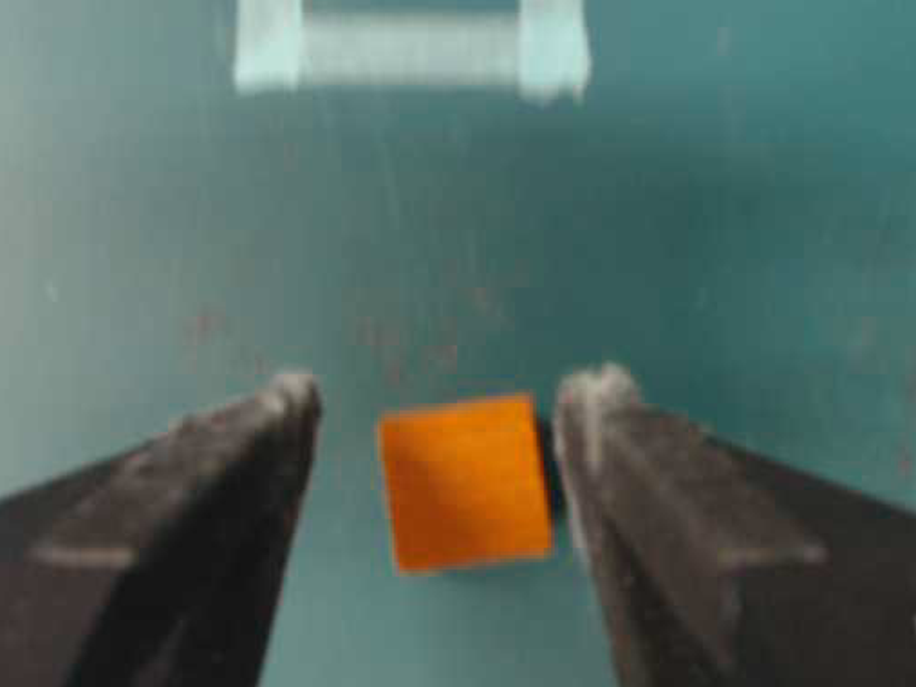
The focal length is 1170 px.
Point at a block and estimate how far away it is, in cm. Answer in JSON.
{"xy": [465, 483], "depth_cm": 18.7}
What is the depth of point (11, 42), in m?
0.21
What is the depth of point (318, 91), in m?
0.21
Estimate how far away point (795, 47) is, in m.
0.22
